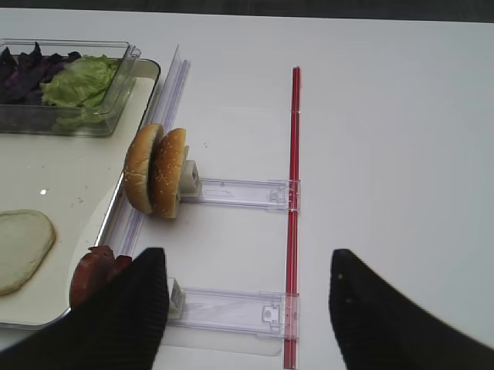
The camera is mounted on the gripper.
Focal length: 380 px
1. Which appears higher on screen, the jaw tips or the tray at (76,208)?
The tray at (76,208) is higher in the image.
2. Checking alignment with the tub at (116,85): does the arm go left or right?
Easy: left.
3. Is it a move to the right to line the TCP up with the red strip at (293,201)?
Yes.
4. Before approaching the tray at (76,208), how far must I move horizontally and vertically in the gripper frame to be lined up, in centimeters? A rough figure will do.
The gripper should go 18 cm left and 11 cm down.
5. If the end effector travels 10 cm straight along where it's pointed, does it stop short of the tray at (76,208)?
Yes.
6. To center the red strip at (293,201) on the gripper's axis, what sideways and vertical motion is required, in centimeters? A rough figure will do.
Go 5 cm right and 10 cm down.
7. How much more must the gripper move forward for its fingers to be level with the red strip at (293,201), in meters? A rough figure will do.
0.27 m in the pointing direction.
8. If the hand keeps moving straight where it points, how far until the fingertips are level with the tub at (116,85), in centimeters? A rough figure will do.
About 39 cm.
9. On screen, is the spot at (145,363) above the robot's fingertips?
No.
